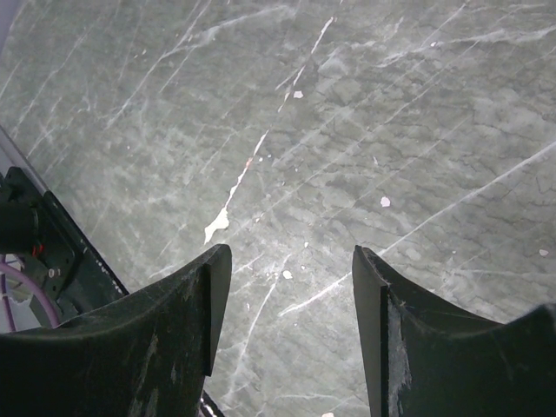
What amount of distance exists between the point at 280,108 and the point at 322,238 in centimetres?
11.2

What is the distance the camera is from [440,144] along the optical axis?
0.238m

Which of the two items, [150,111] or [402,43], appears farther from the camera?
[150,111]

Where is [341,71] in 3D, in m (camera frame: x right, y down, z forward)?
(0.048, -0.103, 0.279)

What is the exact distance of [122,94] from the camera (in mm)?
425

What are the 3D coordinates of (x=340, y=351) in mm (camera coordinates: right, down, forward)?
(45, 102, 267)

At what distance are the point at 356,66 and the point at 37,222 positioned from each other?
1.370 ft

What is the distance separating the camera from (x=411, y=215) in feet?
0.803

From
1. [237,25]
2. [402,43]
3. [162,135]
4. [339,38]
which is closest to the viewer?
[402,43]

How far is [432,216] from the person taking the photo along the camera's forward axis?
238 millimetres

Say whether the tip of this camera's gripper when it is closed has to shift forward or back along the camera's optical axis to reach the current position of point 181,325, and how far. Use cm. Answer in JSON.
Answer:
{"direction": "back", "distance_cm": 4.9}

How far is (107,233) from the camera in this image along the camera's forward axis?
423mm

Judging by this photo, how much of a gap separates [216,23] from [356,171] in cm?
20.3

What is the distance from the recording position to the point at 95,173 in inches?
17.36

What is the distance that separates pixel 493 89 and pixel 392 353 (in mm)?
204

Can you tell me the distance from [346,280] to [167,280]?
178mm

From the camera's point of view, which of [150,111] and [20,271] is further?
[20,271]

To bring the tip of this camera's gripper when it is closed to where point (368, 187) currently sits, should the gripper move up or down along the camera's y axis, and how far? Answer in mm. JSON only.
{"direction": "up", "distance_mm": 33}

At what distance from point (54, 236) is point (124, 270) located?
0.123m

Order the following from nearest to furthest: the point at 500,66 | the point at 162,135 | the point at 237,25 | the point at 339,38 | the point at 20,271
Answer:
1. the point at 500,66
2. the point at 339,38
3. the point at 237,25
4. the point at 162,135
5. the point at 20,271

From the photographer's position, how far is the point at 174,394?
9.5 cm

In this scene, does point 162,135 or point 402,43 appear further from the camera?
point 162,135

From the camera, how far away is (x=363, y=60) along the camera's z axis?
270 mm

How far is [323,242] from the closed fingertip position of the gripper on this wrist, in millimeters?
133

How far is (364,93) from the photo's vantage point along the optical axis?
0.882 feet

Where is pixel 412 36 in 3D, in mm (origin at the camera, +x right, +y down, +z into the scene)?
(93, -119, 252)

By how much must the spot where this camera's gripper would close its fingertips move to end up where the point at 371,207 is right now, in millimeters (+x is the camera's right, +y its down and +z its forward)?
(60, -19, 111)
